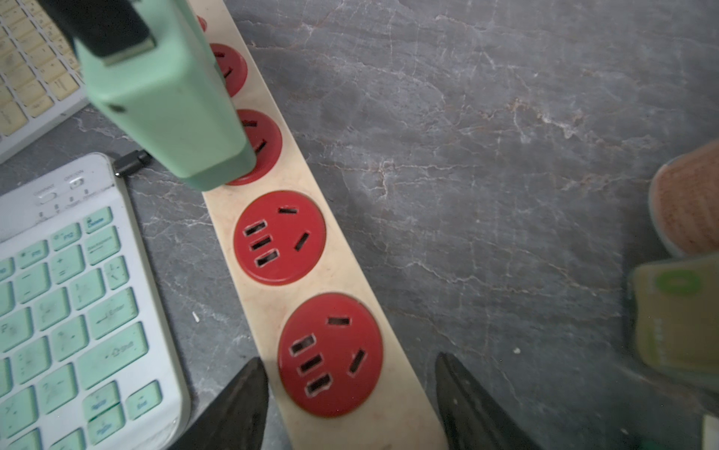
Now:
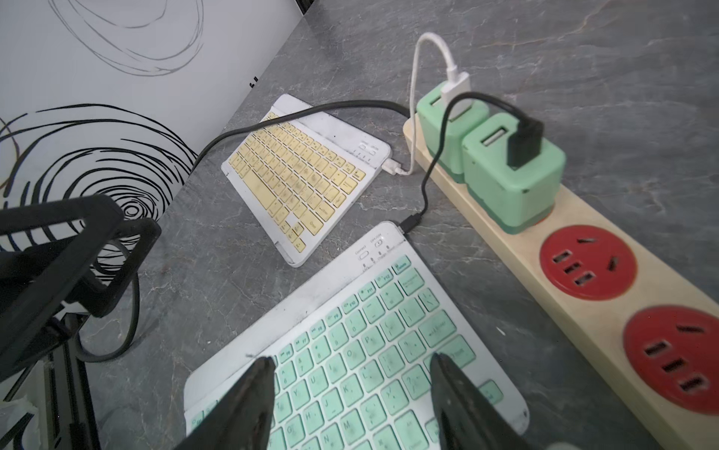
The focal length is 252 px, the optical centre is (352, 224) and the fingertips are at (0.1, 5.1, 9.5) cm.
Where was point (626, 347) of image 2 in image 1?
[280, 343]
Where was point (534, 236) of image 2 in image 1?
[240, 199]
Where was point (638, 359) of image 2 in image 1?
[284, 357]
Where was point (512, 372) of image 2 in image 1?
[190, 367]
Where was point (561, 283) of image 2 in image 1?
[243, 262]
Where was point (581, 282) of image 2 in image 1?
[264, 261]
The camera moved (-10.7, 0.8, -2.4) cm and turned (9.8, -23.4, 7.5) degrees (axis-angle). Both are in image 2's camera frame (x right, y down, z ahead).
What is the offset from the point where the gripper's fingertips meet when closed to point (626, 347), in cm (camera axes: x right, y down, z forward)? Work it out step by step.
In image 1: (280, 343)
Lens distortion: small
With the camera's turn undone = (280, 343) rotated by (-9.8, 23.4, -7.5) degrees = (403, 400)
Parallax in x = 403 - 626 = -223 px
Pixels from centre = 403 - 352 = 51 px
Depth = (focal length × move right - pixels from centre × move ahead) / parallax = (252 × (-10.7) - 51 × (-2.4)) / (-223) = (-2696.4 - (-122.4)) / (-223) = -2574 / (-223) = 11.5 cm
Right of the camera ≈ 12.6 cm
Down from the camera ≈ 5.3 cm
From the fingertips = (right, down, depth) - fingertips = (12.6, 5.3, 11.5) - (0.1, 5.1, 9.5) = (12.5, 0.2, 2.0) cm
Between the fingers? no
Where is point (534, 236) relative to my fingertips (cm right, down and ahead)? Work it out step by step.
In image 1: (240, 199)
Lens distortion: small
With the camera's turn undone = (240, 199) rotated by (-9.8, 23.4, -7.5) degrees = (350, 250)
Parallax in x = 350 - 534 = -184 px
Pixels from centre = 350 - 352 = -2 px
Depth = (focal length × move right - pixels from centre × move ahead) / parallax = (252 × (-10.7) - (-2) × (-2.4)) / (-184) = (-2696.4 - 4.8) / (-184) = -2701.2 / (-184) = 14.7 cm
Right of the camera = (x - centre x) × depth / focal length = (534 - 352) × 14.7 / 252 = 10.6 cm
Down from the camera = (y - centre y) × depth / focal length = (236 - 224) × 14.7 / 252 = 0.7 cm
From the fingertips = (right, down, depth) - fingertips = (10.6, 0.7, 14.7) - (0.1, 5.1, 9.5) = (10.5, -4.4, 5.2) cm
Between the fingers? no
